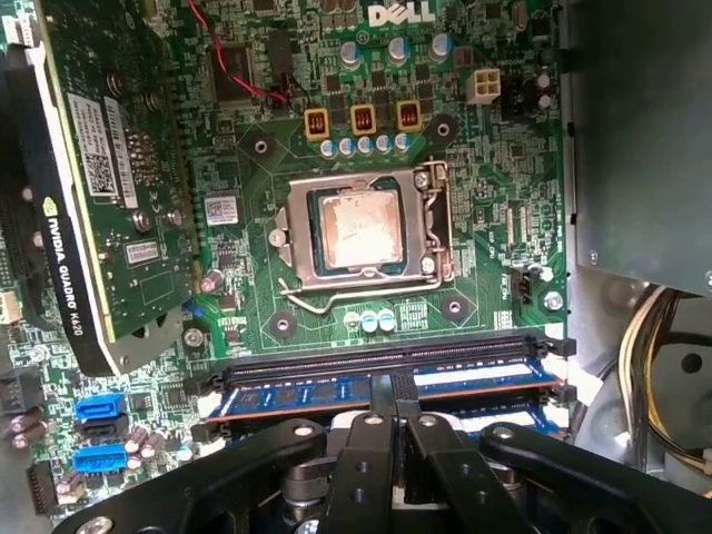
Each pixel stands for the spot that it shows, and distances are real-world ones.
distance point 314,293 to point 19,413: 13.5 cm
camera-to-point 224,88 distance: 17.6 cm
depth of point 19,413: 18.5 cm
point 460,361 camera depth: 18.5 cm
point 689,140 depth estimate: 12.8 cm
